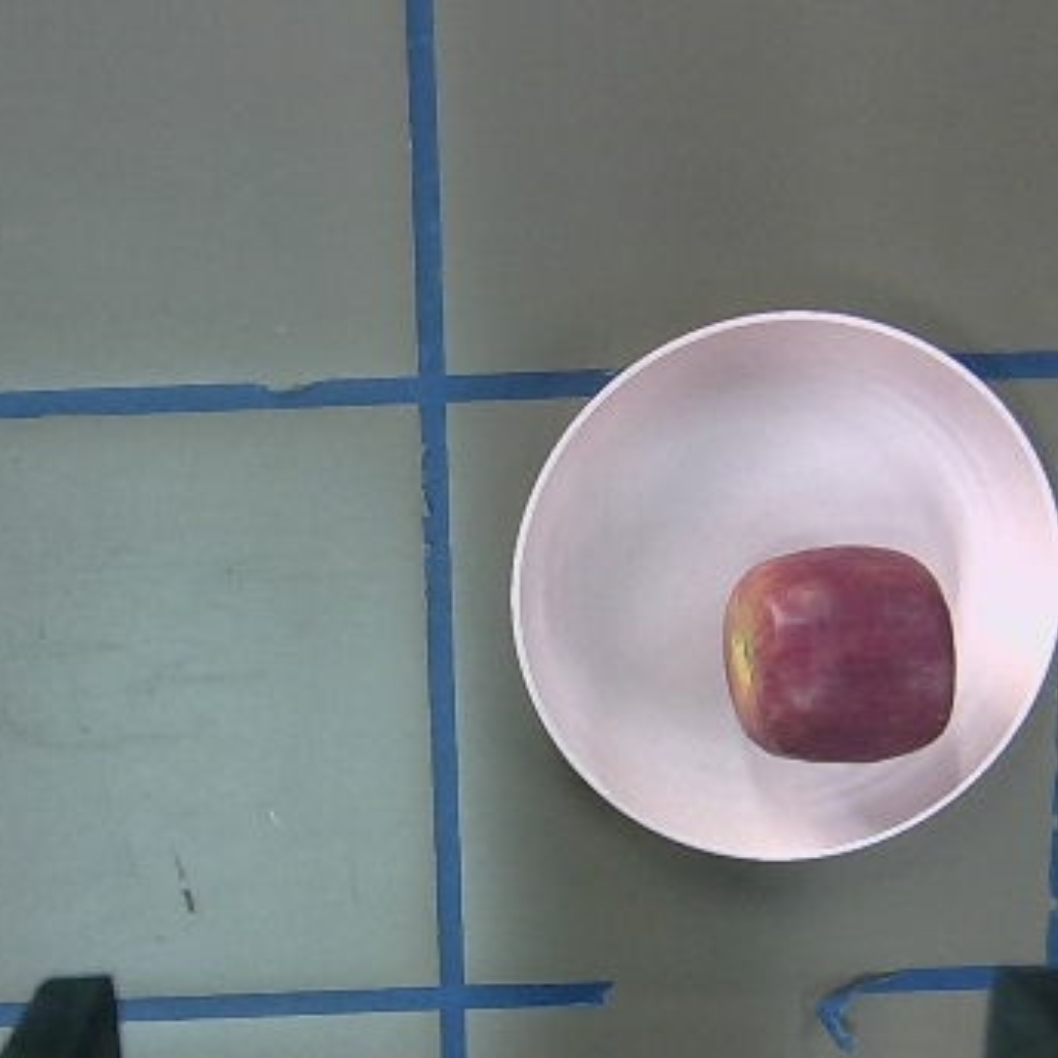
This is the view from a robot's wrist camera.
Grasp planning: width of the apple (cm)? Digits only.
7.3
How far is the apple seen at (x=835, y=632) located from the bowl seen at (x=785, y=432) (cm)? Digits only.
9.4
